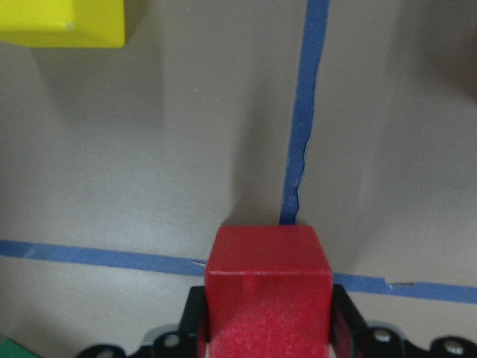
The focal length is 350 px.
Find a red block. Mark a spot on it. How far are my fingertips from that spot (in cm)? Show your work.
Where the fingertips would meet: at (265, 303), depth ~ 16.0 cm
Red block: at (269, 277), depth ~ 13.5 cm
Ahead = object depth - fingertip depth = 13.5 - 16.0 = -2.5 cm
Right of the fingertips ~ 0.0 cm
Down from the fingertips ~ -1.9 cm
Total distance = sqrt(ahead**2 + right**2 + down**2) = sqrt((-2.5)**2 + 0.0**2 + (-1.9)**2) = 3.1 cm
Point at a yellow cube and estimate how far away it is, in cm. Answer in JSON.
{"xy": [30, 22], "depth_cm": 11.5}
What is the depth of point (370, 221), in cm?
17.7
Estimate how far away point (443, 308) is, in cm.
18.6
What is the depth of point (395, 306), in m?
0.187
